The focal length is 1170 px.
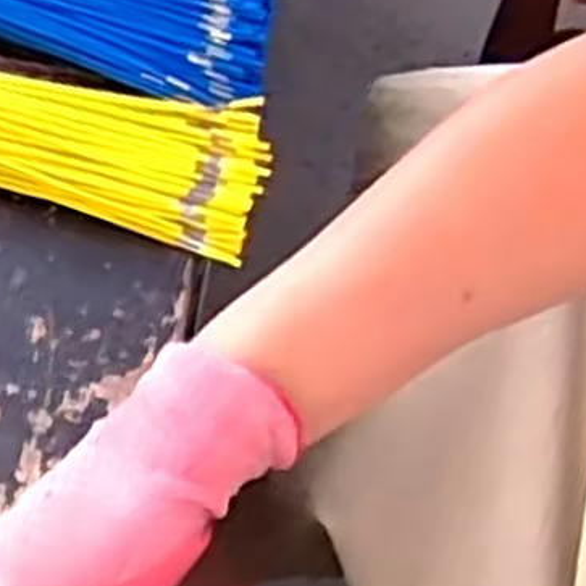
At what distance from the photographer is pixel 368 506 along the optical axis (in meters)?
0.527

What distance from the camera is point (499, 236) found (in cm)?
35.6

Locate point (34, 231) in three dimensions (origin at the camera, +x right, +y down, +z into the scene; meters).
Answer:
(-0.110, -0.026, 0.495)

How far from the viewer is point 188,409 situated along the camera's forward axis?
325mm

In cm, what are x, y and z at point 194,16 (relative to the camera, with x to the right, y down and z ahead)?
(-4.5, -12.4, 54.1)

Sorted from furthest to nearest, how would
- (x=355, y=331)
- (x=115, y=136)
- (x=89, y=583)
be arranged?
(x=115, y=136)
(x=355, y=331)
(x=89, y=583)

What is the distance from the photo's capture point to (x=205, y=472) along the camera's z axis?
0.321 meters

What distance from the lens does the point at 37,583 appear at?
11.81 inches

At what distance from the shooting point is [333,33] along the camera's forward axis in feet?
4.515

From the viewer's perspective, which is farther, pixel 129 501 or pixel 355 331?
pixel 355 331

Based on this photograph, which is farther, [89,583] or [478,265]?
[478,265]

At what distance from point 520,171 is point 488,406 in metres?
0.198

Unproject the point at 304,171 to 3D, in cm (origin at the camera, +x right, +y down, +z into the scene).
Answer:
(1.1, -12.9, 129.0)

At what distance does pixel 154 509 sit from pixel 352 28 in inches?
45.01

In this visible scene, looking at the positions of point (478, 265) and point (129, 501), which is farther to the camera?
point (478, 265)

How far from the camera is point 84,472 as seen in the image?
0.319 meters

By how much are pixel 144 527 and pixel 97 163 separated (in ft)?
0.739

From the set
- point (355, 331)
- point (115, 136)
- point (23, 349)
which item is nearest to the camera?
point (355, 331)

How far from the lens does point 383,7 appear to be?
1.419 m

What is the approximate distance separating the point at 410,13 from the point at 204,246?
3.238 feet

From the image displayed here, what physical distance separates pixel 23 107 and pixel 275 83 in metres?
0.780

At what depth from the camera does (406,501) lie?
20.75 inches

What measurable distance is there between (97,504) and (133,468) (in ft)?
0.046
